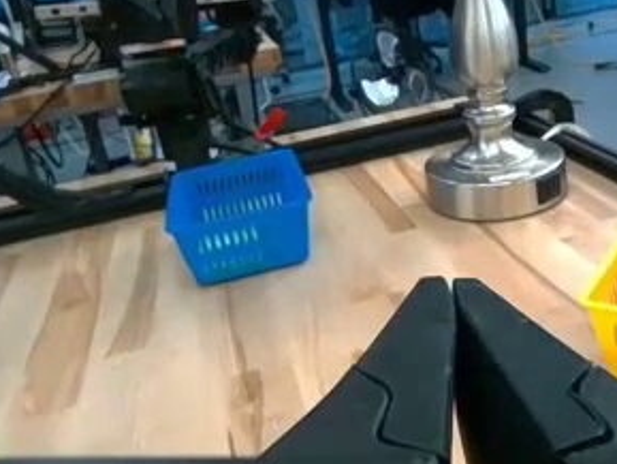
Given the spot at pixel (28, 415) and the spot at pixel (607, 345), the farther one from the lens is the spot at pixel (28, 415).
The spot at pixel (568, 67) sits deeper in the scene than the spot at pixel (381, 319), by 3954 mm.
The segment joining the spot at pixel (43, 300) and the spot at pixel (568, 67) has a length of 4441 mm.
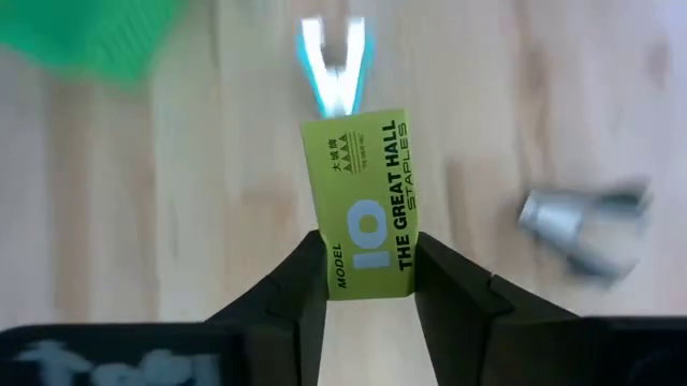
The segment joining the spot at pixel (258, 122) and the spot at pixel (604, 142) has a length of 206 mm.
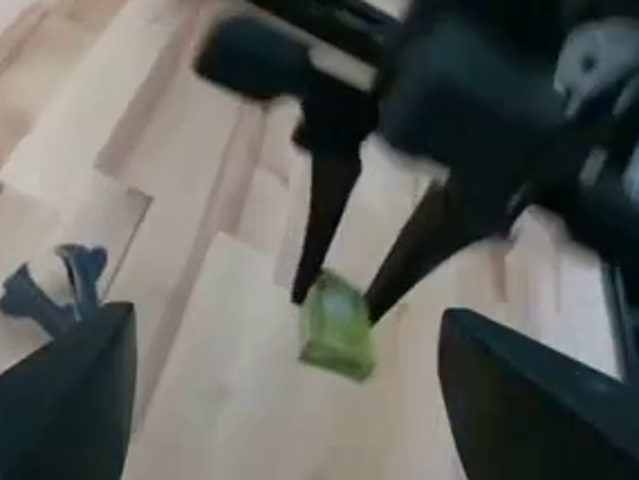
The segment joining the spot at pixel (332, 469) and the spot at pixel (323, 279) has a length of 130 mm.
